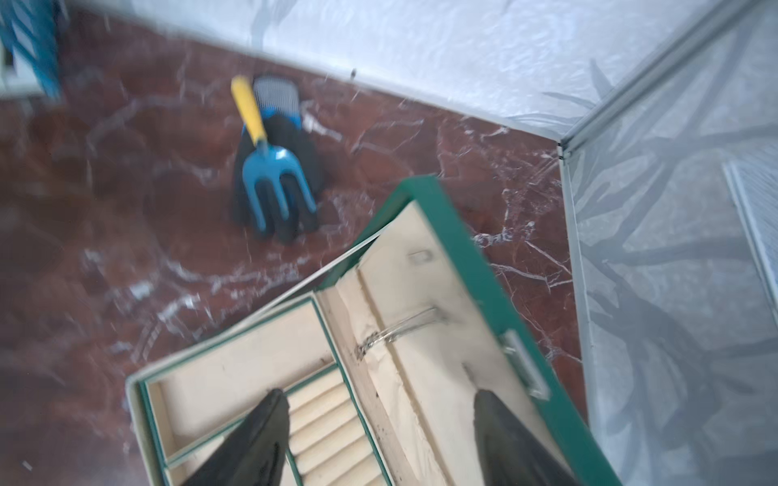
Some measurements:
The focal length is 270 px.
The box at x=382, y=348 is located 0.153 m from the end effector's fingertips.
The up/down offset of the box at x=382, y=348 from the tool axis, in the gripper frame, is 0.098 m down.
